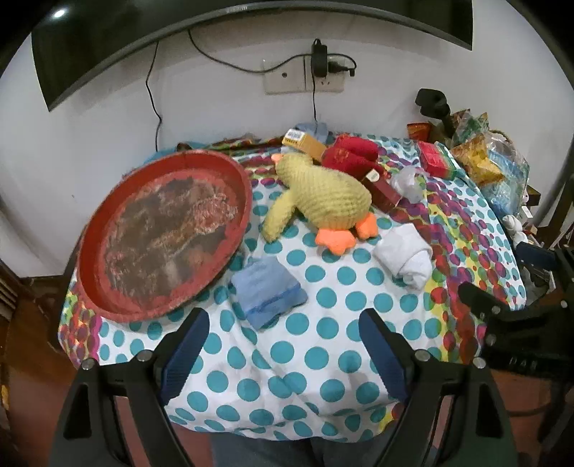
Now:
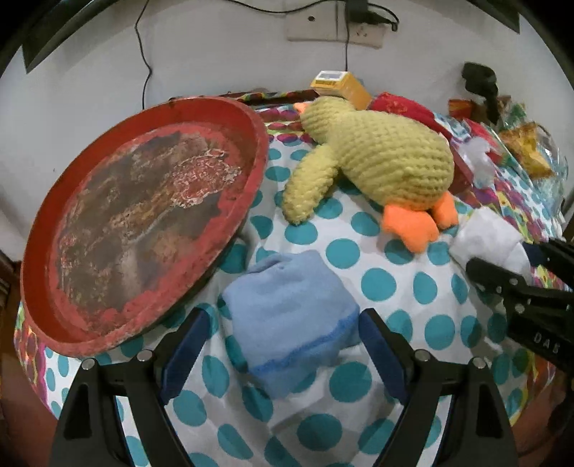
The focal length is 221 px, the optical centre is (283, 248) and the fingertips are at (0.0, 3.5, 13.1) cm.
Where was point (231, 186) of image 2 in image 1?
[232, 221]
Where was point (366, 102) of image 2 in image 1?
[321, 152]
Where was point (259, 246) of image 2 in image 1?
[249, 256]
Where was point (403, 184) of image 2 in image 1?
[326, 216]
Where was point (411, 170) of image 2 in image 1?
[329, 208]
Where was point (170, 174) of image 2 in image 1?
[191, 211]
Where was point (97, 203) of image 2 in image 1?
[136, 230]
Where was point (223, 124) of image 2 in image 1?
[223, 172]
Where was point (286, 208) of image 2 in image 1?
[264, 234]
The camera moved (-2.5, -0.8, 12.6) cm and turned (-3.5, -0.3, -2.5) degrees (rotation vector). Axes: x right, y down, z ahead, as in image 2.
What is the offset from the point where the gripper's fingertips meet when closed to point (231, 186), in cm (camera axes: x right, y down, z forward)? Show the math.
Match in image 1: (232, 221)
Lens distortion: too large to triangulate
Depth by eye ≈ 18.5 cm
Right of the camera ≈ -4.6 cm
Down from the camera ≈ -5.4 cm
Offset = (right, down, depth) − fingertips = (-4.6, -5.4, 18.5) − (0.0, 3.5, 13.1) = (-4.6, -8.9, 5.4) cm
Is that point where the fingertips would close? no
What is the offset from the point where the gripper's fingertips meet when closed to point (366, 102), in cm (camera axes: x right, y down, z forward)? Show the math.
Match in image 1: (321, 152)
Lens distortion: too large to triangulate
Depth by eye ≈ 20.7 cm
Right of the camera ≈ 9.9 cm
Down from the camera ≈ -17.2 cm
Offset = (right, down, depth) − fingertips = (9.9, -17.2, 20.7) − (0.0, 3.5, 13.1) = (9.9, -20.7, 7.6) cm
Is that point where the fingertips would close? no
